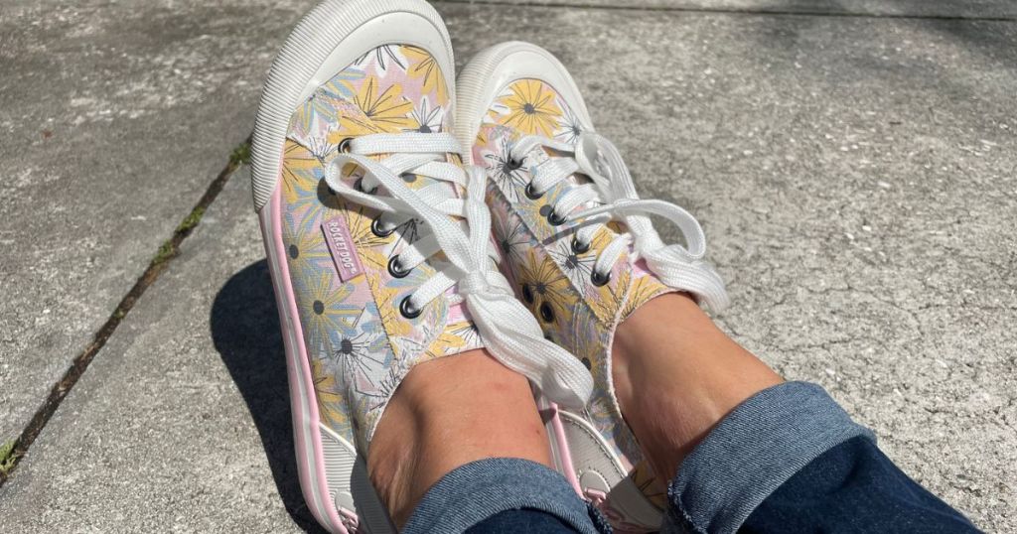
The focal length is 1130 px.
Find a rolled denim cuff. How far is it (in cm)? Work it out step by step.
Position in the image: (755, 456)
Opposite edges: (663, 527), (832, 399)
Span in the image = √((832 - 663)² + (527 - 399)²) = 212 px
Real span ≈ 8.2 cm
Depth = focal length · real span / span in the image = 1130 · 8.2 / 212 = 43.7 cm
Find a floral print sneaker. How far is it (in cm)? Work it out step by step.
Position in the image: (575, 250)
Opposite edges: (517, 43), (655, 527)
Span in the image = √((655 - 517)² + (527 - 43)²) = 503 px
Real span ≈ 24.8 cm
Depth = focal length · real span / span in the image = 1130 · 24.8 / 503 = 55.7 cm
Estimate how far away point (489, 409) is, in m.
0.48
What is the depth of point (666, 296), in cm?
52.3
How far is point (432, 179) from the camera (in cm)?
56.2
